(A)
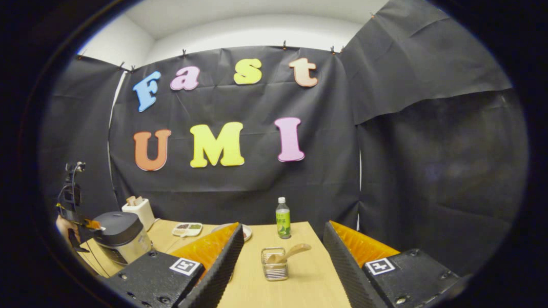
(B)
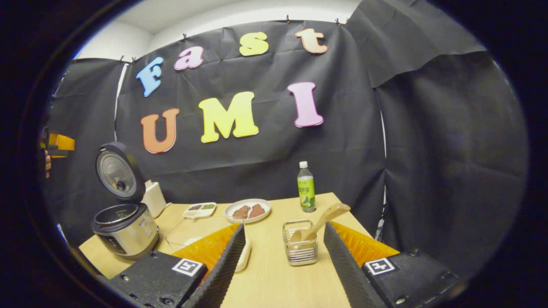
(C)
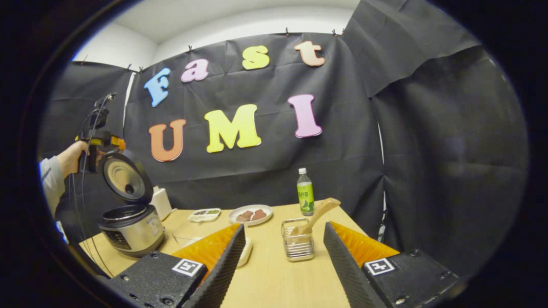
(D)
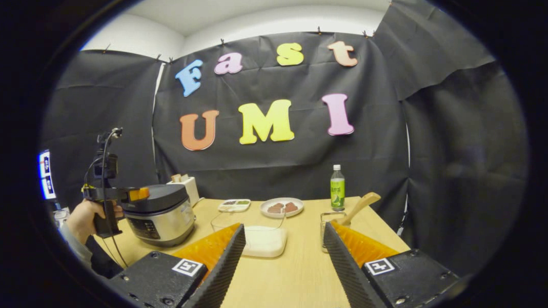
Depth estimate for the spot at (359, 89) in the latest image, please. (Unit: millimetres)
Roughly 858 mm from the viewpoint.
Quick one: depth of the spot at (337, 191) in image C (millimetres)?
The camera is 896 mm from the spot at (337, 191) in image C.
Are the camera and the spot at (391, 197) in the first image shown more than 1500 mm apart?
no
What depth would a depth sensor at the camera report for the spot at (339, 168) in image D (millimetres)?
Estimated at 626 mm.
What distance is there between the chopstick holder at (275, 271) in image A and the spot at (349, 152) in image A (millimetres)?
Estimated: 847 mm.
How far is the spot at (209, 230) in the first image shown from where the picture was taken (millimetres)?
About 709 mm from the camera.
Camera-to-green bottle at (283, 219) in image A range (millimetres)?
I'd say 634 mm.
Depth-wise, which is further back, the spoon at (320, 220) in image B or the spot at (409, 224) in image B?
The spot at (409, 224) in image B, it's more distant.
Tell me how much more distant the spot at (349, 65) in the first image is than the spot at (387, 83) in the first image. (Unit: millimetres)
Estimated 279 mm.
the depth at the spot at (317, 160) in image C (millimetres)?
Somewhere near 924 mm.
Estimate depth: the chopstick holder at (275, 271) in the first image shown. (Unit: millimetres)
The chopstick holder at (275, 271) in the first image shown sits about 343 mm away.
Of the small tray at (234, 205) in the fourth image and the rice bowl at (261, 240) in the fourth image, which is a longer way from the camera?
The small tray is farther.
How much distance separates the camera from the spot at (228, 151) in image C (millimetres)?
It's 968 mm away.
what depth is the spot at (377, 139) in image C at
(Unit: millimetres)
Depth: 844 mm.
